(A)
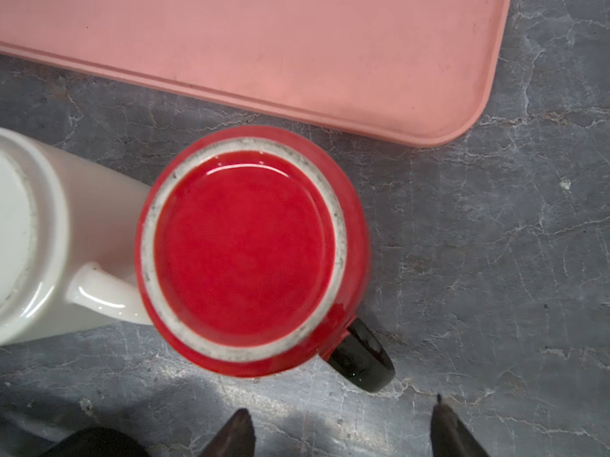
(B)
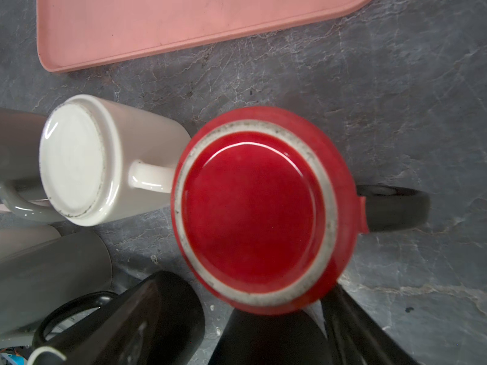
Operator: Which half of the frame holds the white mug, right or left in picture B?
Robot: left
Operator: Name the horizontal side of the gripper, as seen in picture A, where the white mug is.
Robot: left
